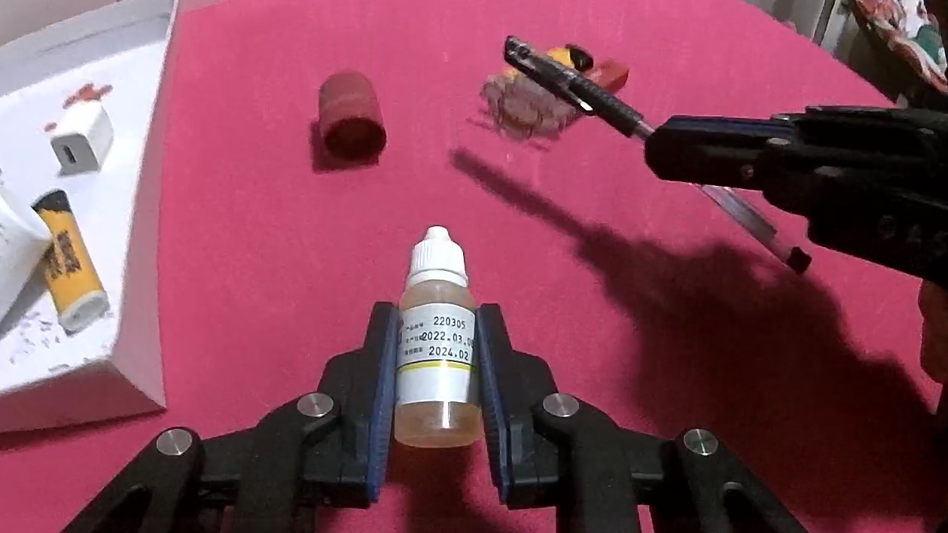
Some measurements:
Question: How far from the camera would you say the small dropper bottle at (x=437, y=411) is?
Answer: about 96 millimeters

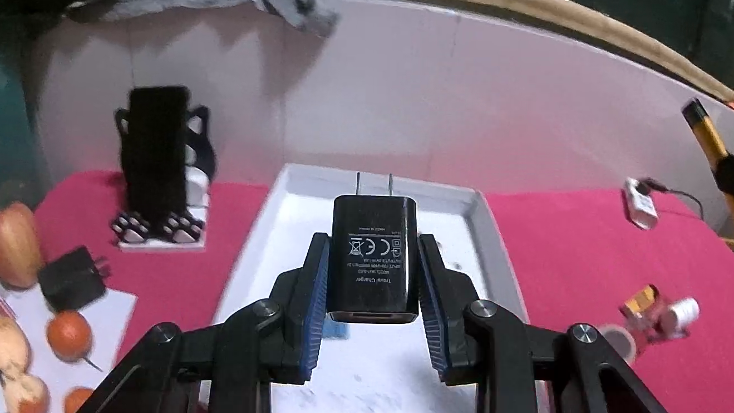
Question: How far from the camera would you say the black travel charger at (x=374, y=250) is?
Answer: about 108 millimeters

